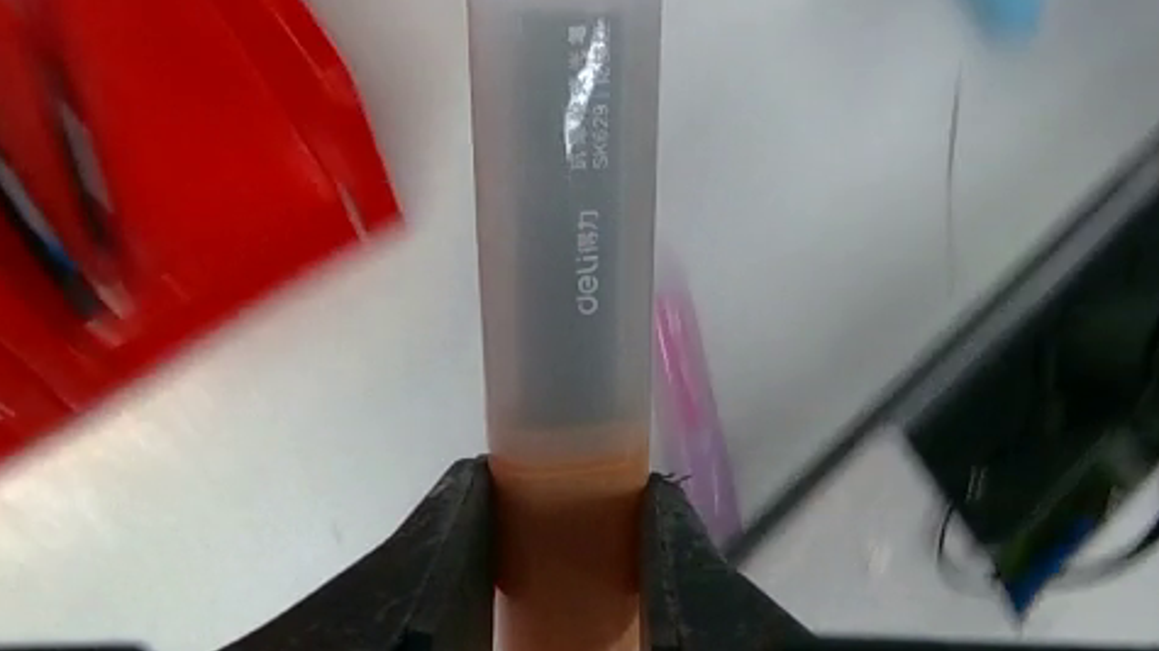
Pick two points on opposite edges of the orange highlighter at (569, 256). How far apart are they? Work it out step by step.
Real size: about 2.2 cm
Edge pixels: (479, 256), (652, 256)
Size in the image = 652 - 479 = 173 px
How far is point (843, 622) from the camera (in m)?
0.407
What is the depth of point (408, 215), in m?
0.344
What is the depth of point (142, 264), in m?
0.313
